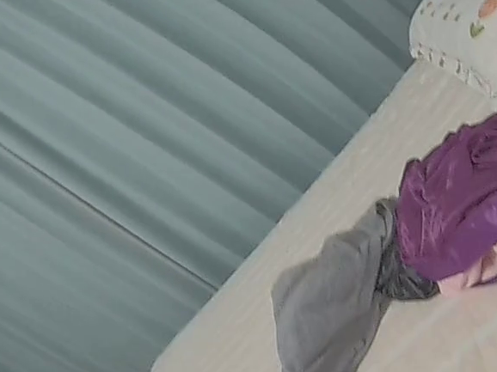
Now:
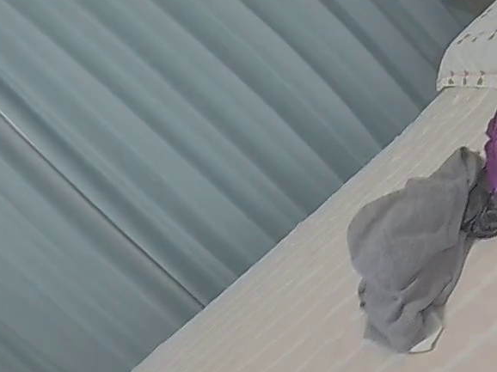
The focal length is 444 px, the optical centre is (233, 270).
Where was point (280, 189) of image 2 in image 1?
[271, 171]
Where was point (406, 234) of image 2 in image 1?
[314, 309]
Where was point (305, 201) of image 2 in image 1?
[299, 178]
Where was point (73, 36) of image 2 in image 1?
[43, 53]
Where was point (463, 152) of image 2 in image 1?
[379, 206]
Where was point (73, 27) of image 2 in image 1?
[42, 44]
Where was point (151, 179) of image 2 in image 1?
[146, 177]
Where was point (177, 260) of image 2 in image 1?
[185, 250]
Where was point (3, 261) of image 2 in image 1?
[28, 269]
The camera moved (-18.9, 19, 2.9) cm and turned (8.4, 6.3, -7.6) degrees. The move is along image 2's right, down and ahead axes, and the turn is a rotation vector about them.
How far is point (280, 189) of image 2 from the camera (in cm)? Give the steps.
Match in image 1: (271, 171)
Lens distortion: small
With the camera's turn undone = (271, 171) rotated by (-8.4, -6.3, 7.6) degrees = (230, 240)
Shift in y = 240 - 189 = 51 px
Pixels from centre = 240 - 270 = -30 px
Depth = (focal length * move down - pixels from centre * move ahead) / shift = (444 * 19 - (-30) * 2.9) / 51 = (8436 - (-87)) / 51 = 8523 / 51 = 167.1 cm
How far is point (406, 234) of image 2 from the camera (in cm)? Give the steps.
Match in image 1: (314, 309)
Lens distortion: too large to triangulate
Depth ≈ 54.1 cm
